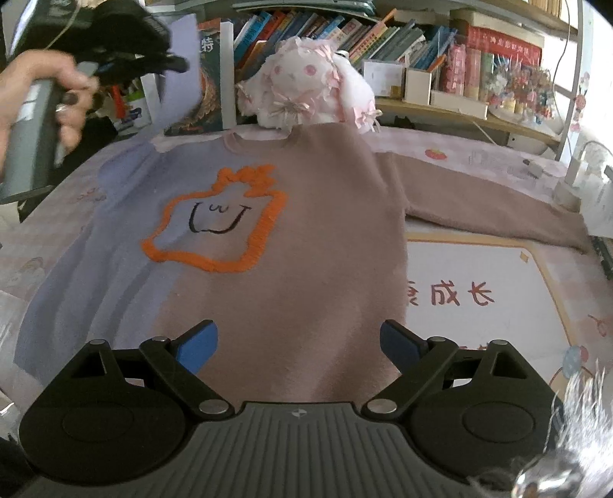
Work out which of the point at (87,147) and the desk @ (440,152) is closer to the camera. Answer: The desk @ (440,152)
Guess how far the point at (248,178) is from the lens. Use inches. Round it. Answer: 13 inches
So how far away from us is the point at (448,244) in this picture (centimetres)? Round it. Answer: 25 centimetres
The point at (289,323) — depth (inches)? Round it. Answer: 8 inches
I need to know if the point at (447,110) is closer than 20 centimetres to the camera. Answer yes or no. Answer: No
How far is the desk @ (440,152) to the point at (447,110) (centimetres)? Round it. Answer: 14 centimetres
